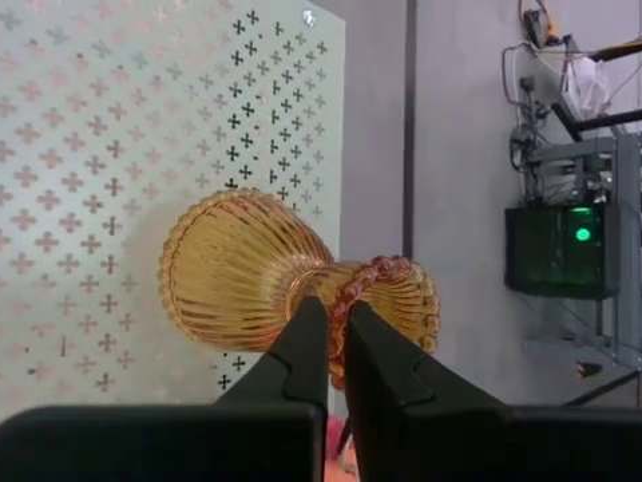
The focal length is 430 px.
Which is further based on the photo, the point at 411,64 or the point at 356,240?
the point at 411,64

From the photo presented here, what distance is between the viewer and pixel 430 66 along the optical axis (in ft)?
7.113

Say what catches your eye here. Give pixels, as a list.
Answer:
- amber glass candle stick holder (245, 280)

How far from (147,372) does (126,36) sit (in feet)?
0.471

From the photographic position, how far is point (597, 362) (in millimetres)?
2684

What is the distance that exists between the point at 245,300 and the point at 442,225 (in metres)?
2.147

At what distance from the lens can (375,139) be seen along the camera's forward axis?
1.885 m

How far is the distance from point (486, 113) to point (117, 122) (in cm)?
262.9

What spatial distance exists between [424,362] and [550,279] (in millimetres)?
2643

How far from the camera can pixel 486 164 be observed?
2.482m

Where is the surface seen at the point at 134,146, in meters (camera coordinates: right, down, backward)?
(-0.080, -0.040, -0.180)

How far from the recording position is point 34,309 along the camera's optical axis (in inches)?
6.06

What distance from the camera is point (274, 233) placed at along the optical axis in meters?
0.151

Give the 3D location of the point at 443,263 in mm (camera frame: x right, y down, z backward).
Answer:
(599, 109, -2185)

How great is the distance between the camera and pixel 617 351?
8.242ft

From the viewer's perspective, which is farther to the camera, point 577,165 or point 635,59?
point 635,59

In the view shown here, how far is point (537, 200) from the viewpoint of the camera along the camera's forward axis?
9.073 feet

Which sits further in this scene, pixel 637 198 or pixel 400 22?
pixel 637 198
